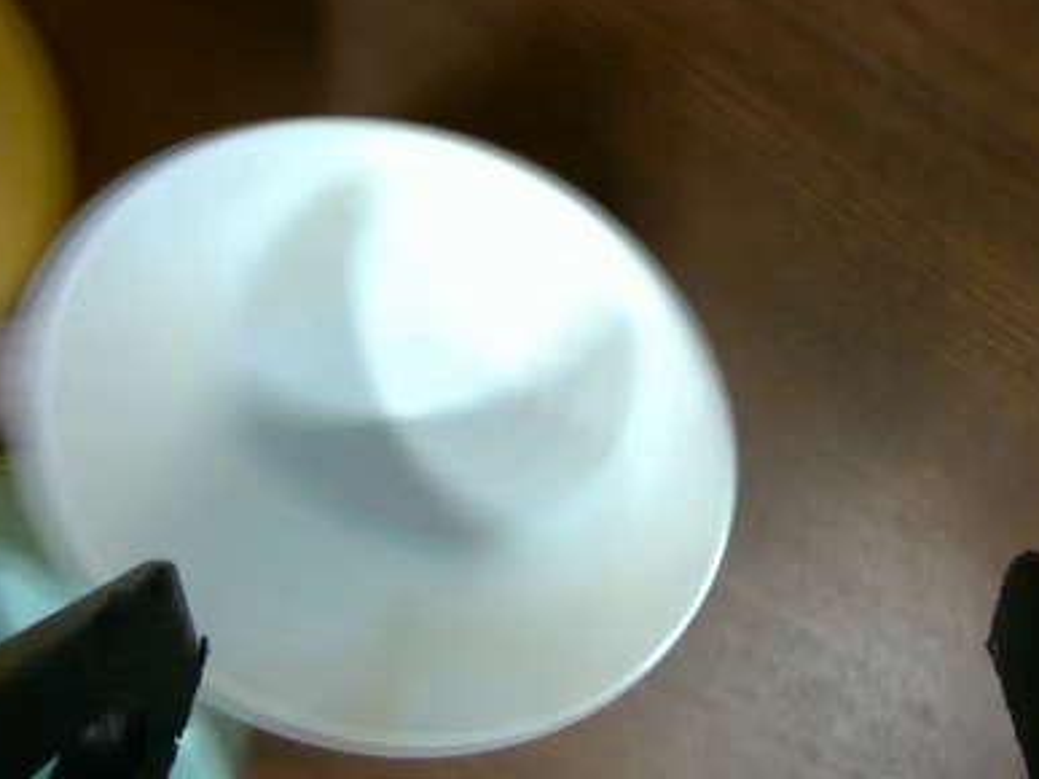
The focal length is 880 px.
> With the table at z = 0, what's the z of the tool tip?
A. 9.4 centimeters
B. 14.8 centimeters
A
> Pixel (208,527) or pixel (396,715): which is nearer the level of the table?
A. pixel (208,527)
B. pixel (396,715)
A
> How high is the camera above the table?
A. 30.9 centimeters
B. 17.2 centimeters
B
